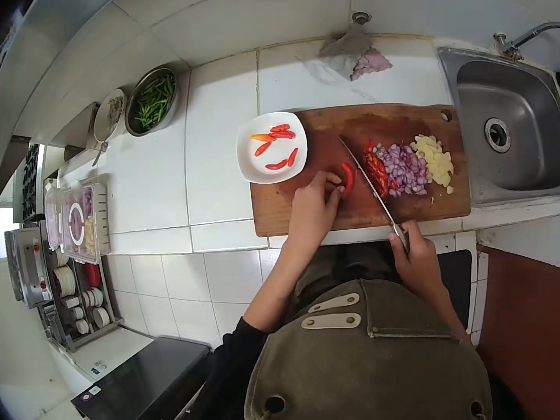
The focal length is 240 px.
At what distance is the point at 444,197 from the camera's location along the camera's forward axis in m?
0.357

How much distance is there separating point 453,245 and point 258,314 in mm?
1328

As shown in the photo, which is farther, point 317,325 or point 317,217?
point 317,217

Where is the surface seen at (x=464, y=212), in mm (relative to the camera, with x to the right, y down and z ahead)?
(340, 2, 347)

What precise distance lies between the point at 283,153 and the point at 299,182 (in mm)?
60

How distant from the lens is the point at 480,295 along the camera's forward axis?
1.084 meters

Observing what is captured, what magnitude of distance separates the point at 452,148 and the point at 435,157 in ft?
0.209

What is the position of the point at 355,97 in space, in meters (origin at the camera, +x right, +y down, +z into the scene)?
(0.143, -0.228, 0.422)

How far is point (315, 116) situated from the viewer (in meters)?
0.411

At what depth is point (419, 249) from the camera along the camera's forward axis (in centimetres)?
30.2

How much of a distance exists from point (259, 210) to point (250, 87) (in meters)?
0.271

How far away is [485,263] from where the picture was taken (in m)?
1.070

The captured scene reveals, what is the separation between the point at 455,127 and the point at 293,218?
1.187 ft

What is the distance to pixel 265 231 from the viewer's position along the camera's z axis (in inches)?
17.32

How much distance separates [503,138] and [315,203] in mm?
647

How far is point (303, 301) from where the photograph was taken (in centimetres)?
39.7

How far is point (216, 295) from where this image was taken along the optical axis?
149.4 cm

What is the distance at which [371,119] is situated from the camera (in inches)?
15.27

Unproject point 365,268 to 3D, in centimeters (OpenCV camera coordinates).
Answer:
(14.7, 10.3, 38.8)
